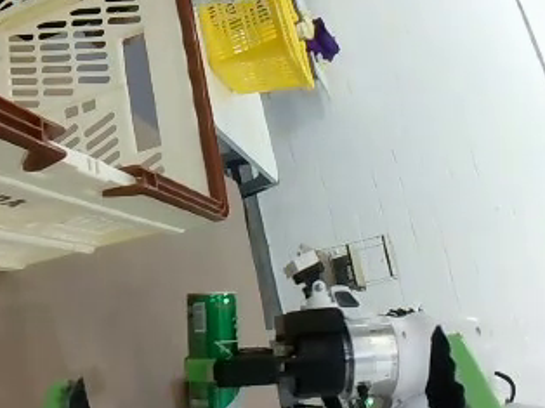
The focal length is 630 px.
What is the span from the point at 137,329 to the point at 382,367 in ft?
0.948

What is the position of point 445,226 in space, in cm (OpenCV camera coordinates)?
(133.6, 17.0, 473.3)

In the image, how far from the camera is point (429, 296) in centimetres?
469.2

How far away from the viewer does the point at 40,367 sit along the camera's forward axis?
515 millimetres

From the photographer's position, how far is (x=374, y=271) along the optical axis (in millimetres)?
3267

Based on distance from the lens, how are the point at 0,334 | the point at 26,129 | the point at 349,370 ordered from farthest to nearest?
1. the point at 349,370
2. the point at 0,334
3. the point at 26,129

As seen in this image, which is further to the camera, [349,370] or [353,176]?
[353,176]

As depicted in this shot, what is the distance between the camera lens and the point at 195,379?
0.576 meters

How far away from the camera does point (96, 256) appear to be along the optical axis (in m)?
0.662

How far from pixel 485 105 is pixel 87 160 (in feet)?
15.900

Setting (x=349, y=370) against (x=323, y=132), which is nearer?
(x=349, y=370)

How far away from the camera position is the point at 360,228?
493.8 centimetres

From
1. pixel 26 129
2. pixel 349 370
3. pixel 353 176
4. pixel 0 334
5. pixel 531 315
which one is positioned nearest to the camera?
pixel 26 129

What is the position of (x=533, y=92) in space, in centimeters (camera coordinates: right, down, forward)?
(207.1, -87.4, 463.2)

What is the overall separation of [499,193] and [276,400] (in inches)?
152.29

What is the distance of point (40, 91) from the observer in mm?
531

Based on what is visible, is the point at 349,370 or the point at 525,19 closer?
the point at 349,370

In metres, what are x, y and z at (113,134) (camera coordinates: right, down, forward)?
(-0.130, -0.058, 0.505)

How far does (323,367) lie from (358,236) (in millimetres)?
4371

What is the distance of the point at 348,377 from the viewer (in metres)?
0.612

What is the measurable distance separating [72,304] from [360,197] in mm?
4470

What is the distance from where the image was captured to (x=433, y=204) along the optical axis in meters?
4.783

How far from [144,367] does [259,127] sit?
41.20 inches
